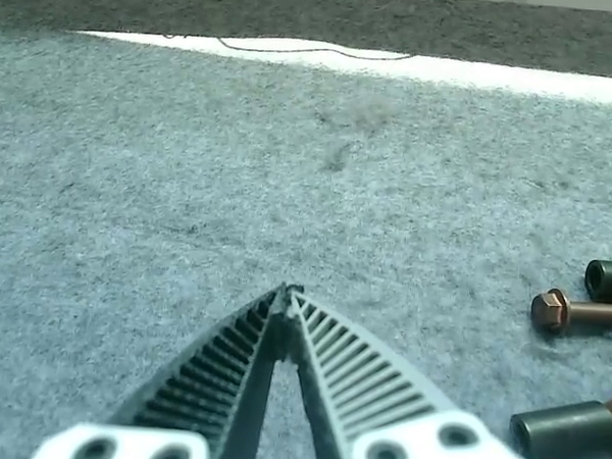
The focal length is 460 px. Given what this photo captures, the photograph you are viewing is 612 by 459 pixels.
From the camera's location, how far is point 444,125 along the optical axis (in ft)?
0.987

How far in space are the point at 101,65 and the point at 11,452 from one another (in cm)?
28.2

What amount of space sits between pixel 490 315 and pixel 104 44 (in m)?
0.360

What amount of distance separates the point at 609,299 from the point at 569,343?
3.0cm

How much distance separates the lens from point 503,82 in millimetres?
327

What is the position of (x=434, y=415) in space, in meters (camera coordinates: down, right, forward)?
(0.032, 0.022, 0.079)

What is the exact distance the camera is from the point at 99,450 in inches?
2.78

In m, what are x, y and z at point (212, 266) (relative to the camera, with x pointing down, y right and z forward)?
(0.020, -0.049, 0.242)

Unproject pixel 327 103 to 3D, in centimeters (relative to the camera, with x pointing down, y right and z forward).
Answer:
(-8.8, 1.5, 32.0)

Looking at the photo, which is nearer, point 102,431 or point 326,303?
point 102,431

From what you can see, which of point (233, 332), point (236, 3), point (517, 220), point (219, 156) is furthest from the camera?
point (236, 3)

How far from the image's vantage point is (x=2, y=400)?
0.205m

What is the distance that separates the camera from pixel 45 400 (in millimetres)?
204

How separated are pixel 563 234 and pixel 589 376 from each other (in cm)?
7.8

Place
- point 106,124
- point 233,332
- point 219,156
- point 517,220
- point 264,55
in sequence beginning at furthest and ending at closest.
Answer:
point 264,55
point 106,124
point 219,156
point 517,220
point 233,332

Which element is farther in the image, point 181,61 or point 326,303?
point 181,61

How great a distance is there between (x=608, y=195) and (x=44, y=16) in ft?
1.541

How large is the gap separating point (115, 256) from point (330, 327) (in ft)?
0.578

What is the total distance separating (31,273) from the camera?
245 millimetres

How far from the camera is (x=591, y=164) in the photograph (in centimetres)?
27.4

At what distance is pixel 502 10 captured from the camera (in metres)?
0.388

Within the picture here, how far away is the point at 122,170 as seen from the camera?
0.948 feet

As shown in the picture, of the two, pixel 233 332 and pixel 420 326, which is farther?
pixel 420 326
